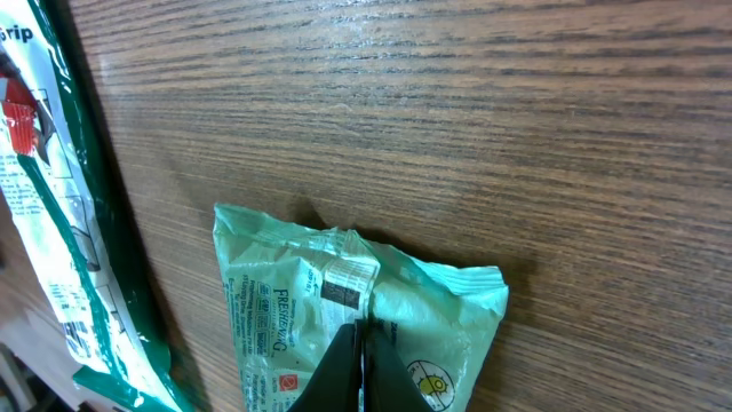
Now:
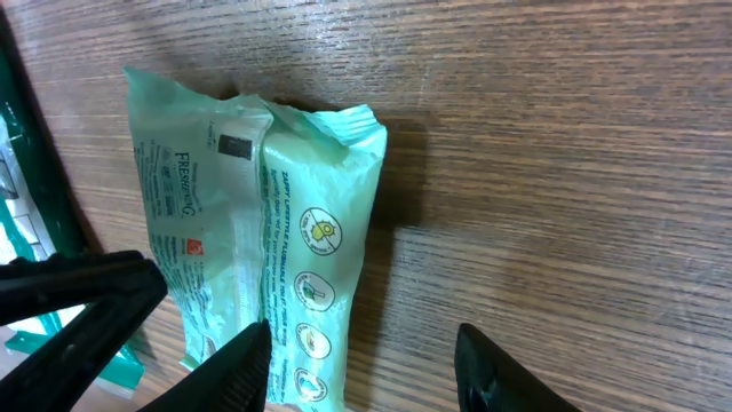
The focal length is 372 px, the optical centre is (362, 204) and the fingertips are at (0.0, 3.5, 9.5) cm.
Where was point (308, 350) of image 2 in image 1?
out of view
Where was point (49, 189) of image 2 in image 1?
[128, 259]
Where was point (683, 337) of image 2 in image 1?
out of view
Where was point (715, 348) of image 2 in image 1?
out of view
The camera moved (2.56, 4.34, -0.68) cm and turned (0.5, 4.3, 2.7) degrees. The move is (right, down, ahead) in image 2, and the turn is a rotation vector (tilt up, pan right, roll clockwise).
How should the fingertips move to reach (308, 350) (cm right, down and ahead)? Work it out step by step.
In image 1: out of view, so can't triangulate
Depth ~ 11.4 cm
Right of the camera = (x - centre x) * depth / focal length = (308 - 362) * 11.4 / 372 = -1.7 cm
Down from the camera = (y - centre y) * depth / focal length = (350 - 204) * 11.4 / 372 = 4.5 cm
From the fingertips = (right, down, depth) - fingertips = (-1.7, 4.5, 11.4) - (0.0, 3.5, 9.5) = (-1.7, 1.0, 1.9) cm
Between the fingers? maybe
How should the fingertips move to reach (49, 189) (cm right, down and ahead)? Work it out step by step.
In image 1: (128, 259)
Lens distortion: small
Without the rotation = (128, 259) rotated by (-0.5, -4.3, -2.7) degrees = (90, 278)
Disparity in y = 278 - 189 = 89 px
Pixels from centre = 278 - 204 = 74 px
Depth = (focal length * move down - pixels from centre * move ahead) / disparity = (372 * 4.34 - 74 * (-0.68)) / 89 = (1614.48 - (-50.32)) / 89 = 1664.8 / 89 = 18.7 cm
Right of the camera ~ -15.9 cm
Down from the camera ~ -0.8 cm
From the fingertips = (right, down, depth) - fingertips = (-15.9, -0.8, 18.7) - (0.0, 3.5, 9.5) = (-15.9, -4.3, 9.2) cm
Between the fingers? no
